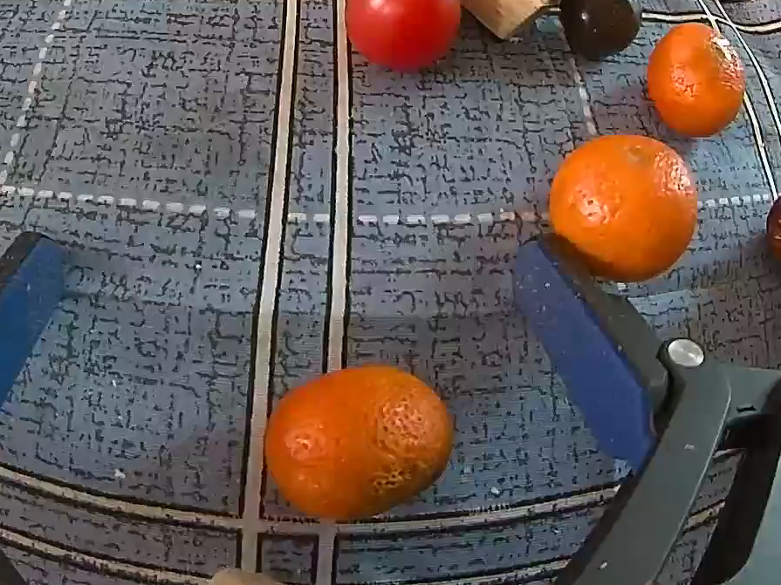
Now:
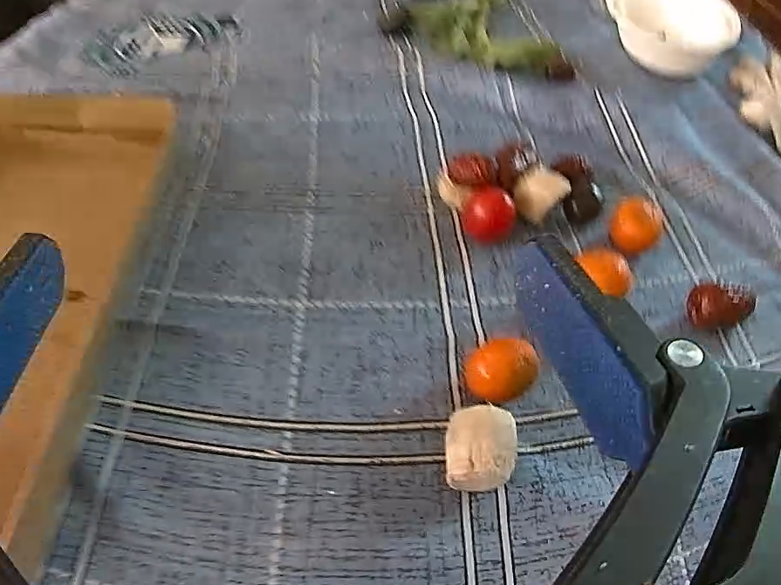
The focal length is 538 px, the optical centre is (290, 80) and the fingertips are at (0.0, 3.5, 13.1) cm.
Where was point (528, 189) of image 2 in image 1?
out of view
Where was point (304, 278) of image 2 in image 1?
[16, 132]
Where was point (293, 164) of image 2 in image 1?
out of view
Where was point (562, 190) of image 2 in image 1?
out of view
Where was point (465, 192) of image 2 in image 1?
out of view
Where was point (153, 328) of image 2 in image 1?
out of view
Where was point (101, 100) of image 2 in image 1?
out of view
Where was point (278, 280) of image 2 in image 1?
out of view
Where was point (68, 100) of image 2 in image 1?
out of view
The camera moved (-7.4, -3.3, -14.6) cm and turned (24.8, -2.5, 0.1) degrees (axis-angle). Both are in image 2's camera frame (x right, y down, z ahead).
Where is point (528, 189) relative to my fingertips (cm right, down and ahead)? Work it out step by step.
Same point in image 1: out of view, so can't triangulate
Depth ~ 27.7 cm
Right of the camera ~ 13.4 cm
Down from the camera ~ 6.1 cm
From the fingertips = (right, down, depth) - fingertips = (13.4, 6.1, 27.7) - (0.0, 3.5, 13.1) = (13.4, 2.6, 14.6) cm
Would the fingertips close on that exact spot? no
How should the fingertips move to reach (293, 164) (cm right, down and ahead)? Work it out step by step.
Same point in image 1: out of view, so can't triangulate
Depth ~ 34.2 cm
Right of the camera = (x - centre x) * depth / focal length = (293 - 290) * 34.2 / 538 = 0.2 cm
Down from the camera = (y - centre y) * depth / focal length = (164 - 80) * 34.2 / 538 = 5.3 cm
From the fingertips = (right, down, depth) - fingertips = (0.2, 5.3, 34.2) - (0.0, 3.5, 13.1) = (0.2, 1.8, 21.1) cm
Would the fingertips close on that exact spot? no
